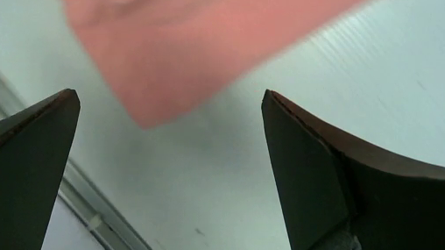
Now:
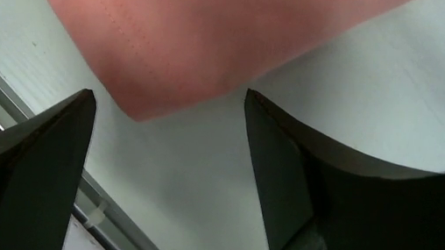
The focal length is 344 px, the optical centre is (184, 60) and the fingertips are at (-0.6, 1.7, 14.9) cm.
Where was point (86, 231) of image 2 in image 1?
[88, 232]
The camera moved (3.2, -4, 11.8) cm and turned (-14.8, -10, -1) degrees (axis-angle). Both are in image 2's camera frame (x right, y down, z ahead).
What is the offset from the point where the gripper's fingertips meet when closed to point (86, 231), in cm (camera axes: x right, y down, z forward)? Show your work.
Match in image 1: (88, 232)
Lens distortion: small
Corrected for the turn = (88, 232) rotated by (14.8, 10, 1) degrees = (154, 127)
Parallax in y = 127 - 231 = -104 px
Pixels from centre = 127 - 60 = 67 px
Depth = (focal length * move down - pixels from centre * move ahead) / parallax = (344 * (-4) - 67 * 11.8) / (-104) = (-1376 - 790.6) / (-104) = -2166.6 / (-104) = 20.8 cm
Right of the camera = (x - centre x) * depth / focal length = (86 - 184) * 20.8 / 344 = -5.9 cm
Down from the camera = (y - centre y) * depth / focal length = (231 - 60) * 20.8 / 344 = 10.3 cm
From the fingertips = (right, down, depth) - fingertips = (-5.9, 10.3, 20.8) - (-0.6, 1.7, 14.9) = (-5.3, 8.6, 5.9) cm
Between the fingers? no
